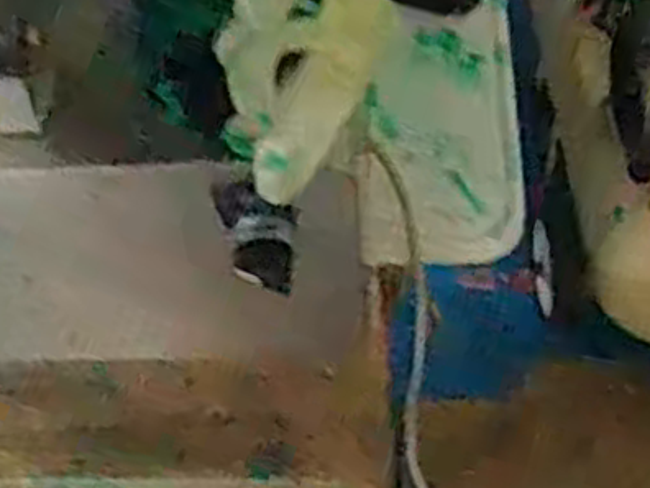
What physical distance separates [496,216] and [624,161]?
0.598m

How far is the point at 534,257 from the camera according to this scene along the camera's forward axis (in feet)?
4.505

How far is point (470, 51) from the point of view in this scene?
2.268 feet

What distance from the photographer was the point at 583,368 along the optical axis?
1.327 m

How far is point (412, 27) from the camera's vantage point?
2.281 feet

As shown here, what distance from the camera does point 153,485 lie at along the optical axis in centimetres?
106.9

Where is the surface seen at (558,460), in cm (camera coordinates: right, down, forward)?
(27.0, 25.0, 130.6)

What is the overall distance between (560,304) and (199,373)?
1.895ft

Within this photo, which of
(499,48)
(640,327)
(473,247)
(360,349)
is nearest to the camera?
(473,247)

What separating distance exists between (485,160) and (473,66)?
0.077 meters

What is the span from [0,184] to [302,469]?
0.653 meters

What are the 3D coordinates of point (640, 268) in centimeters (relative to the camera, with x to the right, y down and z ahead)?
(33.4, 2.6, 119.1)

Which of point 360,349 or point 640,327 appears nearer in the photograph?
point 360,349

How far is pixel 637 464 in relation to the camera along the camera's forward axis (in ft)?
4.237

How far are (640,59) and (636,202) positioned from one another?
16.6cm

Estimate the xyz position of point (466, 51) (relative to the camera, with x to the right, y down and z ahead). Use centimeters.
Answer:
(8.7, -11.8, 69.2)

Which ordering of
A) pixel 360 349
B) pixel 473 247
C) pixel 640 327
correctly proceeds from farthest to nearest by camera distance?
pixel 640 327 > pixel 360 349 > pixel 473 247

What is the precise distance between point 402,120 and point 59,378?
40.2cm

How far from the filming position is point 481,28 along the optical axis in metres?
0.698

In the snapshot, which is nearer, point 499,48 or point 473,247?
point 473,247

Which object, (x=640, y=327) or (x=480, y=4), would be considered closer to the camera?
(x=480, y=4)

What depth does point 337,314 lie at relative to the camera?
102.2cm

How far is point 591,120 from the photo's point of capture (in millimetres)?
1265
